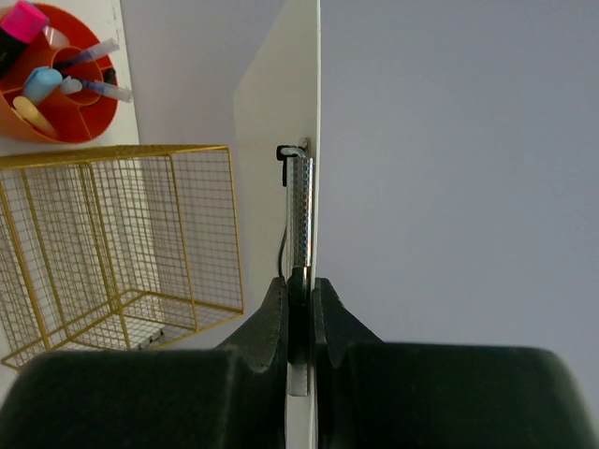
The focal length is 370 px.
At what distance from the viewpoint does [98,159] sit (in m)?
0.398

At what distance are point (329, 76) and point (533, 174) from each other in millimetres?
285

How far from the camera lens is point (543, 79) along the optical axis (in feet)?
1.359

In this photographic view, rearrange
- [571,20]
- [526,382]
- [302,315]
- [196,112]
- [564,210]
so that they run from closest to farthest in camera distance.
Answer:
[526,382]
[302,315]
[571,20]
[564,210]
[196,112]

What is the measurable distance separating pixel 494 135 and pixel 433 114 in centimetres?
7.7

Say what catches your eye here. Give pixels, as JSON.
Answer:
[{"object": "white clipboard", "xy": [277, 113]}]

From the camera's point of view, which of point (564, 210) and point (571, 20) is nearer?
point (571, 20)

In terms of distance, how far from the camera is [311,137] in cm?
13.1

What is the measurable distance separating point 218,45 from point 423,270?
1.458 ft

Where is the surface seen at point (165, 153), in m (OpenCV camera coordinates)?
(-0.172, -0.090, 0.453)

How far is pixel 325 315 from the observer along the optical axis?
9.9 centimetres

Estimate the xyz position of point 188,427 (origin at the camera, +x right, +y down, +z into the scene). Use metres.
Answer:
(-0.009, 0.016, 0.030)

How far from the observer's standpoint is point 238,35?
0.526 metres

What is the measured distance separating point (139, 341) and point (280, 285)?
25.63 inches

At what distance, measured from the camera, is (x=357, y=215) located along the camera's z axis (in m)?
0.530

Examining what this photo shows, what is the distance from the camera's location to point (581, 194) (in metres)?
0.434

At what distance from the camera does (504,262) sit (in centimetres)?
48.1

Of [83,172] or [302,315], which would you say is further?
[83,172]
